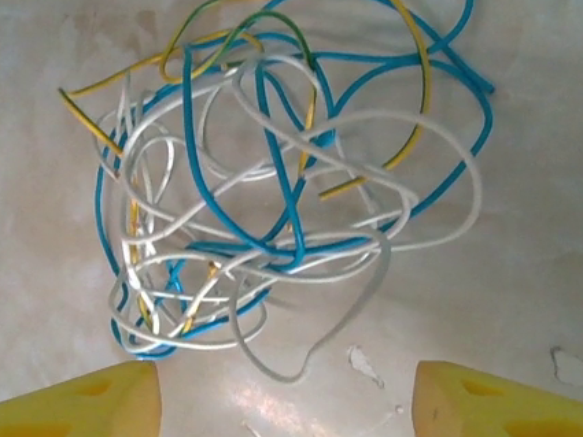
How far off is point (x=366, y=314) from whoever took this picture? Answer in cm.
about 15.1 centimetres
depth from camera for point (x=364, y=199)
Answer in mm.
about 152 millimetres
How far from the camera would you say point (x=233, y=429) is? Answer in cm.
about 16.9 centimetres
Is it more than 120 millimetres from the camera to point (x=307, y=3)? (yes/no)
yes
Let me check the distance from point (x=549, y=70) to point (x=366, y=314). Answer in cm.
about 7.8 centimetres
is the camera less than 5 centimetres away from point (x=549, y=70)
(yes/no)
no
